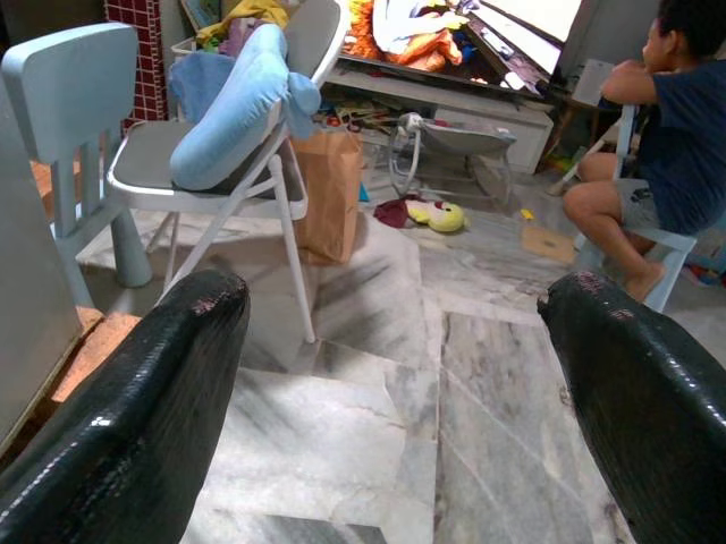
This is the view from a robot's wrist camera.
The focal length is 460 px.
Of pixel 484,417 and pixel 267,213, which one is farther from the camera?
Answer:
The farther one is pixel 484,417.
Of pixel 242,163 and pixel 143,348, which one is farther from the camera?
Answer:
The farther one is pixel 242,163.
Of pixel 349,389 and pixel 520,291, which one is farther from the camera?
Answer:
The farther one is pixel 520,291.
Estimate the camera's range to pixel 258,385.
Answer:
It's roughly 41.0 inches from the lens.
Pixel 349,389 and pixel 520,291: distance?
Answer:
Best guess: 28.8 inches.
